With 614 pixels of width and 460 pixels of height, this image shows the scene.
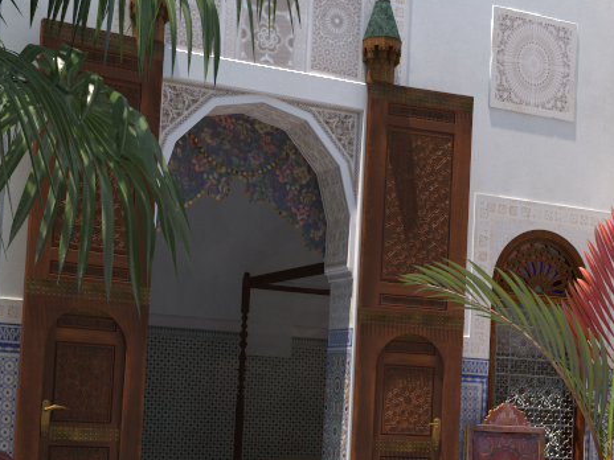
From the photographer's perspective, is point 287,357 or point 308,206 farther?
point 287,357

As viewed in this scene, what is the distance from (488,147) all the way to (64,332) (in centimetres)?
251

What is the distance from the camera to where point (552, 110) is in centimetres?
643

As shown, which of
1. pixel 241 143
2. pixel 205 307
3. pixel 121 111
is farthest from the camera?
pixel 205 307

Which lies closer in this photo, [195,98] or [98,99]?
[98,99]

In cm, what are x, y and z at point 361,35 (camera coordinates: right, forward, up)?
(27, 595, 97)

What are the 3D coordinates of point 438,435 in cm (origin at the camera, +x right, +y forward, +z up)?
(66, 577, -103)

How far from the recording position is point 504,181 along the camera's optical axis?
20.5 feet

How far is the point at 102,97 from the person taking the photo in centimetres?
393

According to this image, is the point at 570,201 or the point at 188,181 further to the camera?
the point at 570,201

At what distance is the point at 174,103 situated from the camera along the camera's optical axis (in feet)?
18.0

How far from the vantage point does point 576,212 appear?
6.42 metres

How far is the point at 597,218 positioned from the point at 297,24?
2022 mm

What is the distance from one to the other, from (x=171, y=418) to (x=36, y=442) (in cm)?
330

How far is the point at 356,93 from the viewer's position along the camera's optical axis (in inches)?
232

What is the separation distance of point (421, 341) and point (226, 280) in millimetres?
2911

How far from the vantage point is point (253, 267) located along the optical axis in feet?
28.1

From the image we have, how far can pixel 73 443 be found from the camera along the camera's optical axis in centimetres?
498

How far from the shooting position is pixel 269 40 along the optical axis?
573 cm

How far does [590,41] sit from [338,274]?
6.61 feet

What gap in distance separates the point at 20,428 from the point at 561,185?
3.22 m

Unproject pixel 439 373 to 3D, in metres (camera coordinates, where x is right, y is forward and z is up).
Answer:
(0.67, 5.81, -0.72)

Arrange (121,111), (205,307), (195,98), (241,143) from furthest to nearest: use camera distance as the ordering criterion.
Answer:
(205,307)
(241,143)
(195,98)
(121,111)
